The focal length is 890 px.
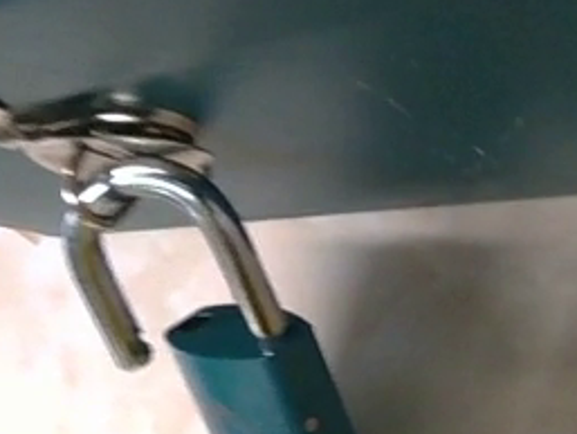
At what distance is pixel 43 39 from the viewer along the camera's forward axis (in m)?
0.070

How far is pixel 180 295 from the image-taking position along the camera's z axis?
0.149 metres

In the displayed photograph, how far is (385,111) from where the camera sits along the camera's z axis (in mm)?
81

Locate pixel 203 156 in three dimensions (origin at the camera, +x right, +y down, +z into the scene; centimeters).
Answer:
(-0.9, -0.6, 9.5)

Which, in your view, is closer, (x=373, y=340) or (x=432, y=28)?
(x=432, y=28)

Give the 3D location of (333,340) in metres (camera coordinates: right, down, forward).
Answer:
(0.007, 0.018, 0.126)

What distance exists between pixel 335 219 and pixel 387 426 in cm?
3.1

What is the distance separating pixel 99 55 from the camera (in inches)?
2.84

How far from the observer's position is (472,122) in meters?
0.081

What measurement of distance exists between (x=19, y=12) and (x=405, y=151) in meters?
0.043

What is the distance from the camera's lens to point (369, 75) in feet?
0.237

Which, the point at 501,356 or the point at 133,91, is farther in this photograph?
the point at 501,356

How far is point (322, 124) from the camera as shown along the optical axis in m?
0.086

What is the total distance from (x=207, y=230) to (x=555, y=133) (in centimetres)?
3.7

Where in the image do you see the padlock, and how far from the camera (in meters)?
(279,421), 0.099 meters

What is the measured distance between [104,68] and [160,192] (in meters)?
0.021

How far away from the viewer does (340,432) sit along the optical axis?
10.2 cm
